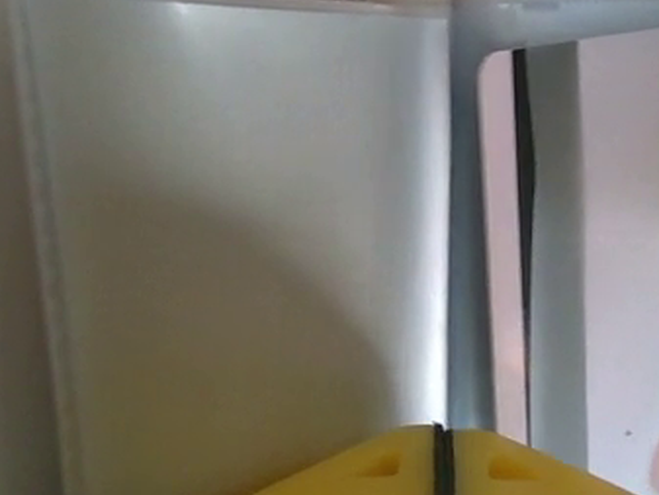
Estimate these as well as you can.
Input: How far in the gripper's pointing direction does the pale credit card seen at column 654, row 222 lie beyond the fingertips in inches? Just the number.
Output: 1.4
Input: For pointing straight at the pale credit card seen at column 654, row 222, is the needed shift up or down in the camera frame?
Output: up
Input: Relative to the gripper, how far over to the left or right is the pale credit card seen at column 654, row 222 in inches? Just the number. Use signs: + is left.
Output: -1.3
